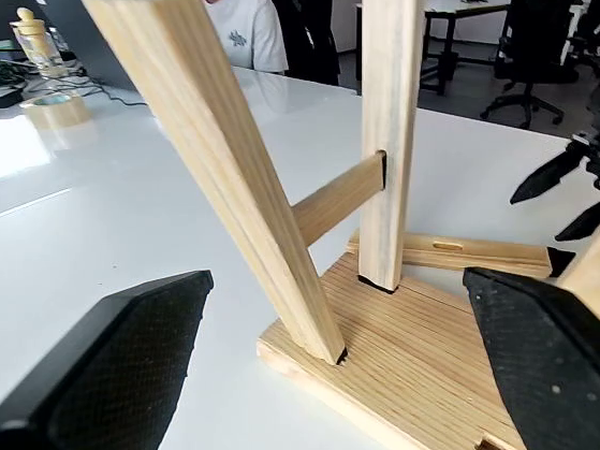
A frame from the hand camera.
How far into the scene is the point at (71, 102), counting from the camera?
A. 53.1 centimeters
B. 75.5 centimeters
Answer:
B
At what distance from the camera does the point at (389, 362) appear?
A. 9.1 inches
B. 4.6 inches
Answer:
A
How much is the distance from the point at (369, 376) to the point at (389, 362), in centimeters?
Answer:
1.9 centimeters
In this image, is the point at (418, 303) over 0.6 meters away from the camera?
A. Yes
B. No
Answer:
B
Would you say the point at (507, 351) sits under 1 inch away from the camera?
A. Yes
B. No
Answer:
B
